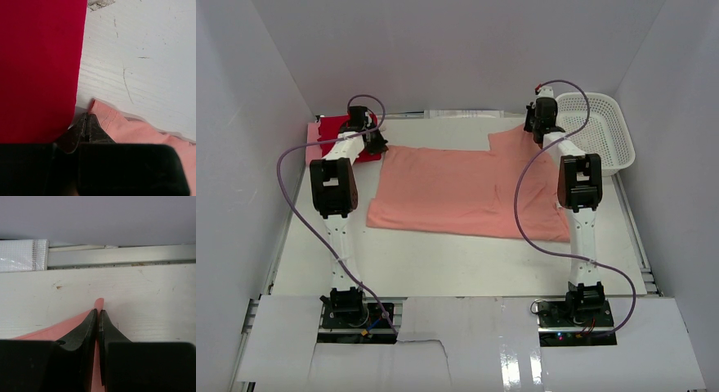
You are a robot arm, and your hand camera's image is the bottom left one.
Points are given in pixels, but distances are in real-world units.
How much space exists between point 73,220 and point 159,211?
91mm

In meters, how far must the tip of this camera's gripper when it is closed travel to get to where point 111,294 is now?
0.037

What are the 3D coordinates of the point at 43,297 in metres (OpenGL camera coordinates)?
(-0.062, -0.004, -0.188)

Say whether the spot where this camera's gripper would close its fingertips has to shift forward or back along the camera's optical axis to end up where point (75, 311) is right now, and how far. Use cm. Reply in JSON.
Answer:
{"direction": "forward", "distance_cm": 2.9}

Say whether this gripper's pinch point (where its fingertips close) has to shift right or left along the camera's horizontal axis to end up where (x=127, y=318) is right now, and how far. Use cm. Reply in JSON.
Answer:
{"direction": "right", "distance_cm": 3.1}

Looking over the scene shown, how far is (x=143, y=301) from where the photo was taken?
0.172 m

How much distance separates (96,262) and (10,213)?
106mm

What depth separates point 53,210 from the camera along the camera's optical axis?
0.536 feet

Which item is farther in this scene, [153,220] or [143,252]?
[143,252]

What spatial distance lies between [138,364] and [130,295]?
5.83 inches

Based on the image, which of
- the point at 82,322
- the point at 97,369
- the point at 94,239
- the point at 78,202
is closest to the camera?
the point at 97,369

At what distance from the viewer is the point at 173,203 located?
0.485 ft

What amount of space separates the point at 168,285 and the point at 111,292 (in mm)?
63

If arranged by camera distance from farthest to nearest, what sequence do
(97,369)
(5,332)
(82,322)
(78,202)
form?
(5,332)
(78,202)
(82,322)
(97,369)

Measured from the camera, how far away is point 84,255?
0.210 metres

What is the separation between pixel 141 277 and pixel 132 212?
2.65 inches

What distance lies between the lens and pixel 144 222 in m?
0.173

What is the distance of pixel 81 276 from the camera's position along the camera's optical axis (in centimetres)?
18.7

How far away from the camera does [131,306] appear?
0.172 m

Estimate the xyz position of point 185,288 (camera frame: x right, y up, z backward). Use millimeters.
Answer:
(95, 6, -169)

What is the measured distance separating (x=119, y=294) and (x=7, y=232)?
0.527 ft

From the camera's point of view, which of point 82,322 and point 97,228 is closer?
point 82,322

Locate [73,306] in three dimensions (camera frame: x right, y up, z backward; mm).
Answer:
(-27, -14, -180)

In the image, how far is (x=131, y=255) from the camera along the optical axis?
203mm

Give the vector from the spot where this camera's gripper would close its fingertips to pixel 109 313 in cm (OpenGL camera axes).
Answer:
(1.2, -0.3, -2.4)

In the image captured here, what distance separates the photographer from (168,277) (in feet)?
0.571
